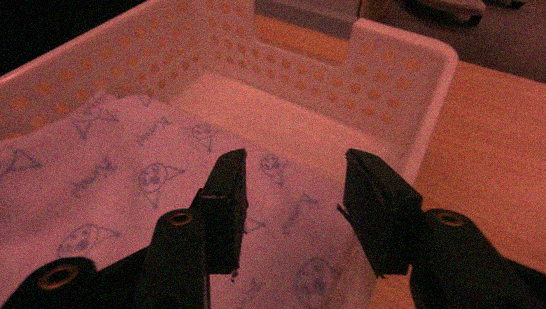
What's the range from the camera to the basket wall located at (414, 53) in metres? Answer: 0.169
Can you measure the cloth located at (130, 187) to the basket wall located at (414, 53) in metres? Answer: 0.187
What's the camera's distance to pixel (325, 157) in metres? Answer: 0.214
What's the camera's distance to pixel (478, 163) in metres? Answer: 0.210
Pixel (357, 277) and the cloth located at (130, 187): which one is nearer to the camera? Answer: pixel (357, 277)
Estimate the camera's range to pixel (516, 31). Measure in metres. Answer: 1.362
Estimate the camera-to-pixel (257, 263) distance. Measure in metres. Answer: 0.133
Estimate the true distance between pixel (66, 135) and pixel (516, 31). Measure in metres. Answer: 1.876
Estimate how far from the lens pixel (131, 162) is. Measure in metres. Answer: 0.172
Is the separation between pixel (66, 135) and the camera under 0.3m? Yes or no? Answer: Yes.
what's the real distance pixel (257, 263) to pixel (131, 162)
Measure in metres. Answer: 0.100
